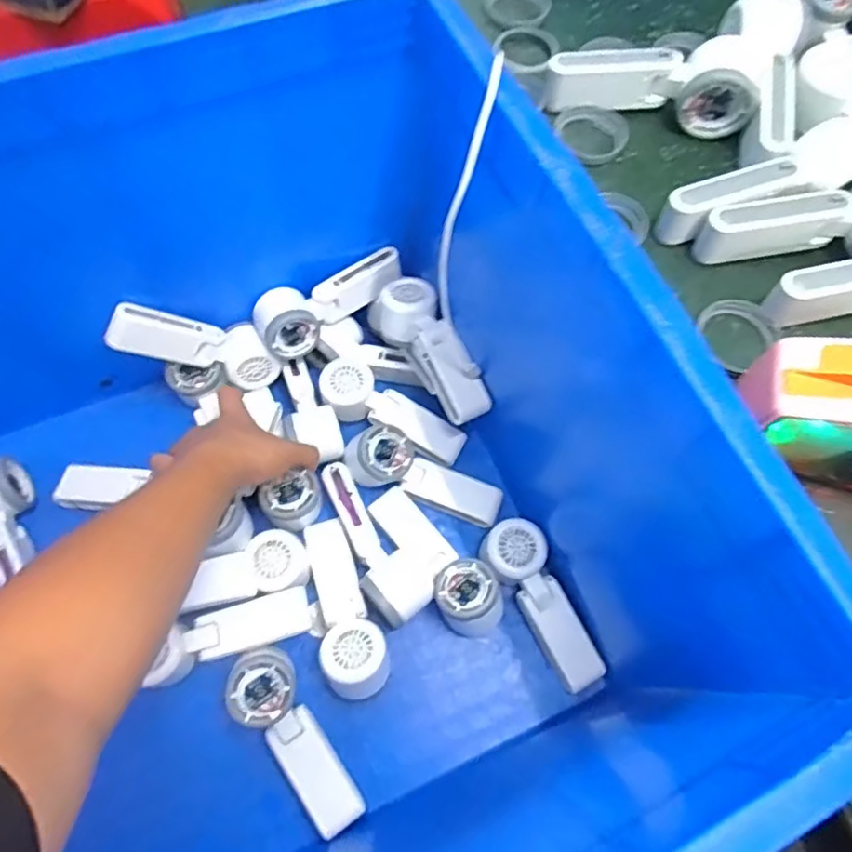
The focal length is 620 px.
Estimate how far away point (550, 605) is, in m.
0.573
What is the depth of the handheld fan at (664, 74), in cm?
51.0
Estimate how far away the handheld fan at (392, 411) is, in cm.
65.7
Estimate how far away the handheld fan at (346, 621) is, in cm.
57.4
